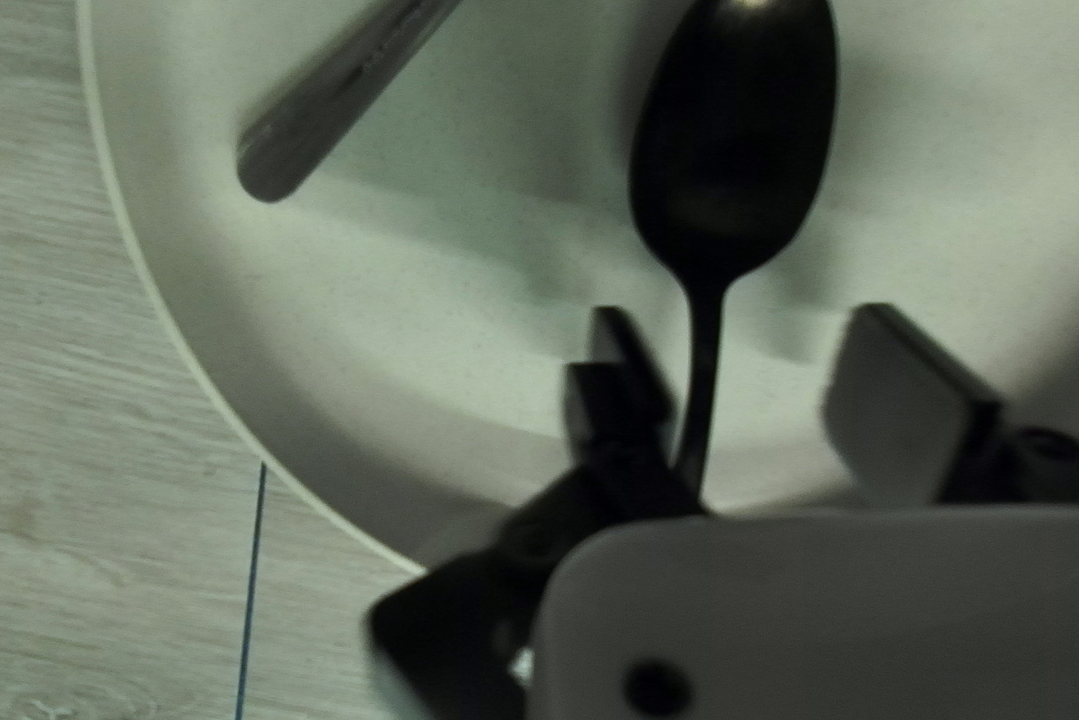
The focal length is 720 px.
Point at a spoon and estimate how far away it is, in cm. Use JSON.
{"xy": [738, 113], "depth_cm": 14.4}
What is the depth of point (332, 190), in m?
0.166
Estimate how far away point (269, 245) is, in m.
0.169
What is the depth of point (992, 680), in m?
0.067
